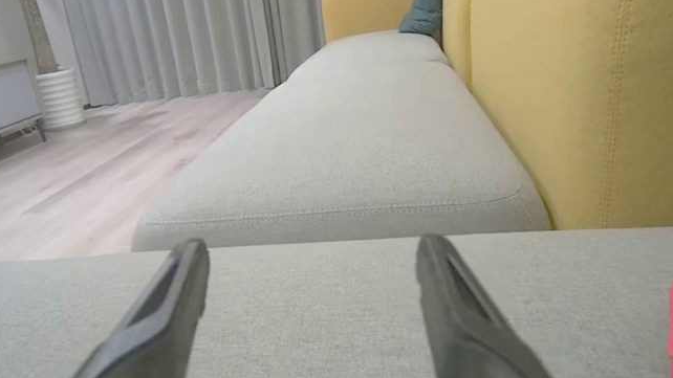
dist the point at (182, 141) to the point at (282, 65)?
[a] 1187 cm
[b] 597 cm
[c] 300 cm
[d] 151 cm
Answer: [d]
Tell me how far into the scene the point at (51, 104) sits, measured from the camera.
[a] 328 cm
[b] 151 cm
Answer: [a]
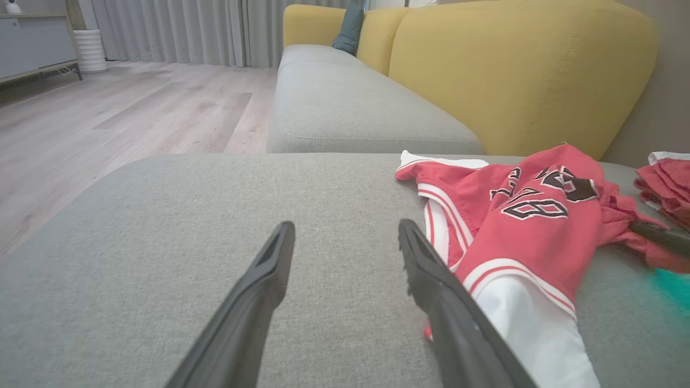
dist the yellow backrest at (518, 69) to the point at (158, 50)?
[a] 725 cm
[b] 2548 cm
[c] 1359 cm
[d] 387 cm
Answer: [d]
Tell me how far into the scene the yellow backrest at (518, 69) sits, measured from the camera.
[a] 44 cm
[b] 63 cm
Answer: [b]
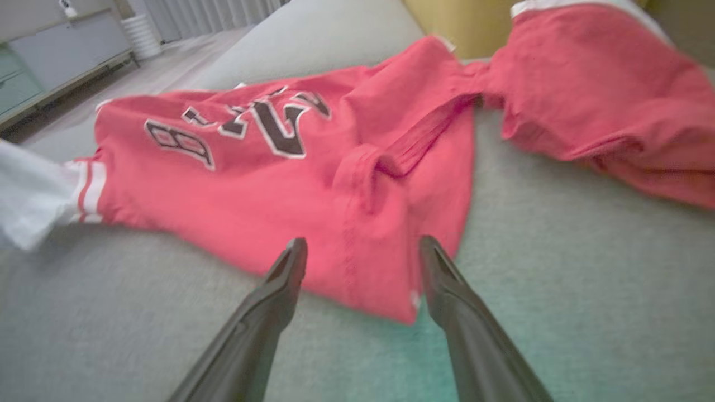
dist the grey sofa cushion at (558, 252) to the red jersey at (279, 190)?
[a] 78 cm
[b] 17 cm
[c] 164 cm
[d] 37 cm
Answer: [b]
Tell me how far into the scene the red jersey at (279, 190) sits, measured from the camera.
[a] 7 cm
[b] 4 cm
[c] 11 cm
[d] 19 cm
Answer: [d]
